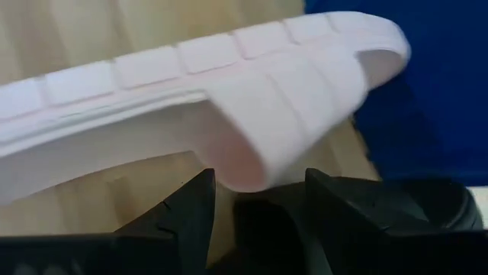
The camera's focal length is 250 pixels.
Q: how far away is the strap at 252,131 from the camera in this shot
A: 0.10 m.
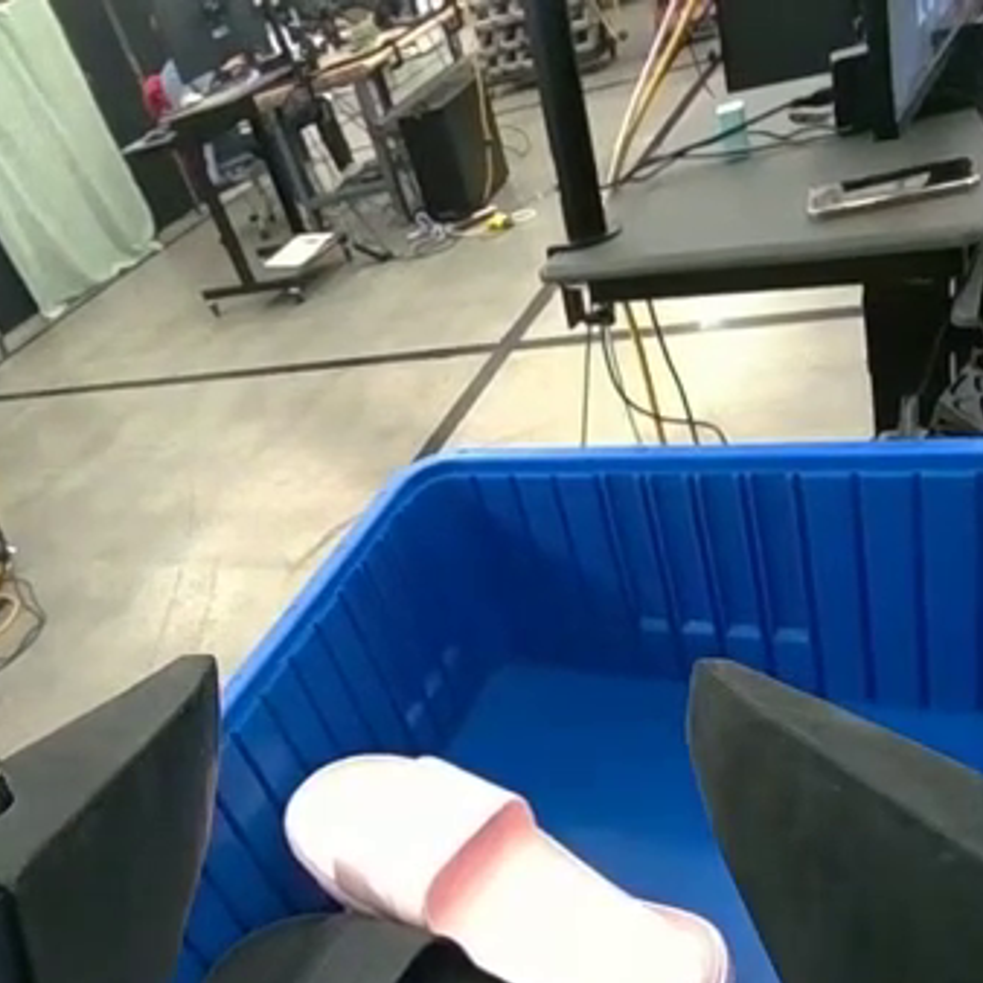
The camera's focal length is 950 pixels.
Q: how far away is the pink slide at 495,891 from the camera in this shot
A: 0.52 m.
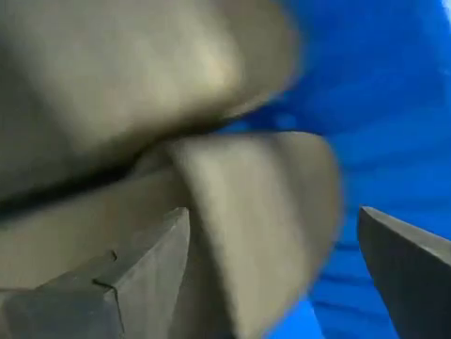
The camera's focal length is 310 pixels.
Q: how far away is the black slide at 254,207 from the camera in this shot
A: 0.15 m.
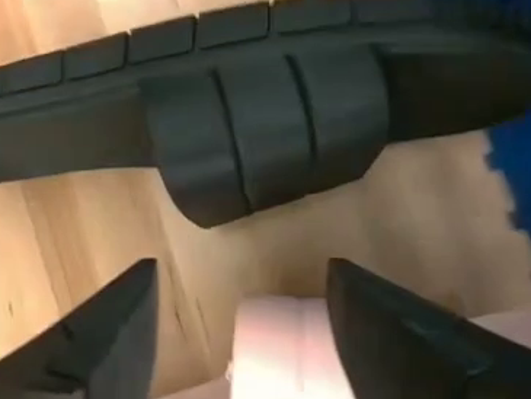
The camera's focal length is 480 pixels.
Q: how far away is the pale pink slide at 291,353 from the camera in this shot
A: 0.16 m.
